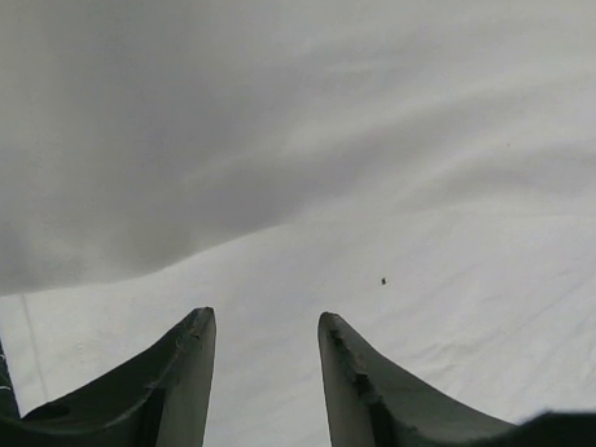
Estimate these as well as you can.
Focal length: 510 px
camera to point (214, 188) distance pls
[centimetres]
16.1 centimetres
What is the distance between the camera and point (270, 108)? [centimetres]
14.8 centimetres
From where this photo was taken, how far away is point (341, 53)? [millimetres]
145 millimetres
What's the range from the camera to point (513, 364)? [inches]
12.1 inches
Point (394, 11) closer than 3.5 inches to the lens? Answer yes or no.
no
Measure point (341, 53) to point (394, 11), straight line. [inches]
0.7 inches
